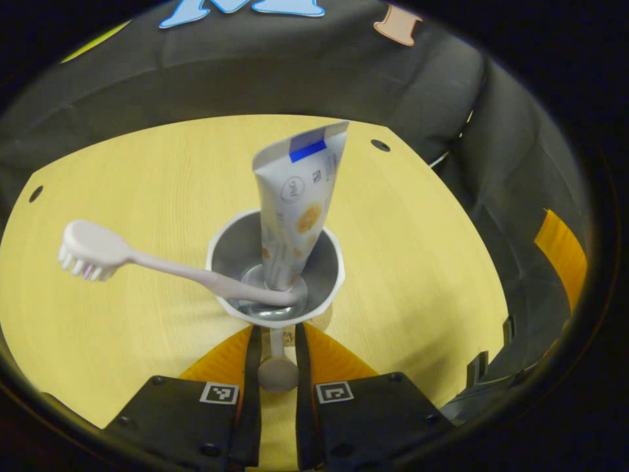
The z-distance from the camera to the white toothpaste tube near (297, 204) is 8.3 centimetres.
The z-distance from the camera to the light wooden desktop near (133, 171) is 25.5 centimetres.
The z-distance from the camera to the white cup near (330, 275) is 13.0 centimetres.
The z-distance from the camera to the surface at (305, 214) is 9.0 centimetres.
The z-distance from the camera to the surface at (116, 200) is 21.8 centimetres.
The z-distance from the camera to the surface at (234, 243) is 12.9 centimetres.
